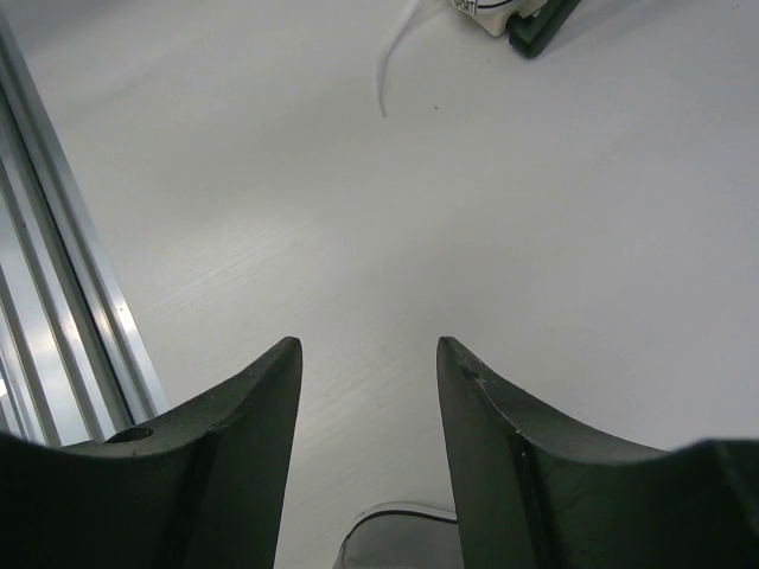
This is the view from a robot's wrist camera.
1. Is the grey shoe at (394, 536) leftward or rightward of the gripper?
Right
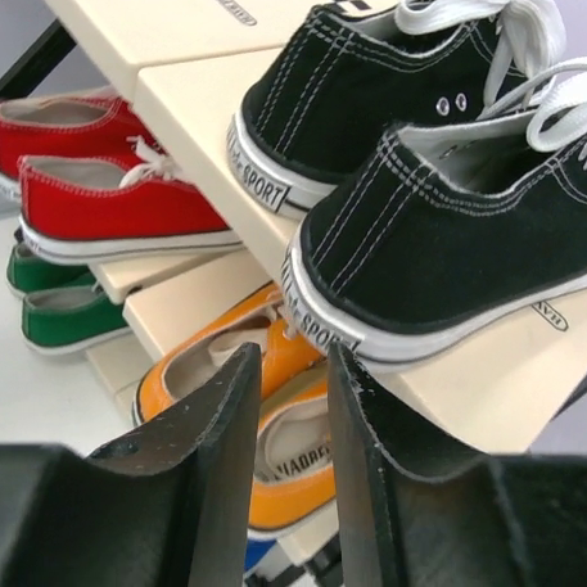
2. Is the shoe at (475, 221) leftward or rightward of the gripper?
Right
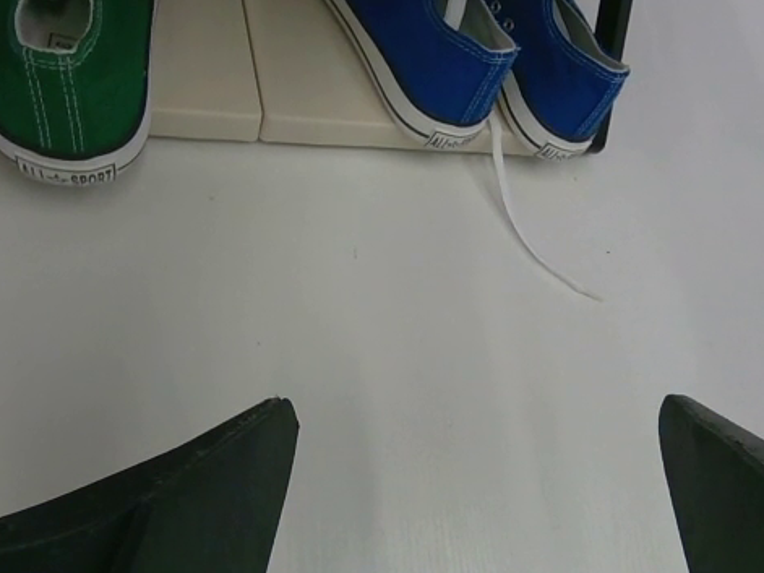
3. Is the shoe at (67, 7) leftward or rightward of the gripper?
Left
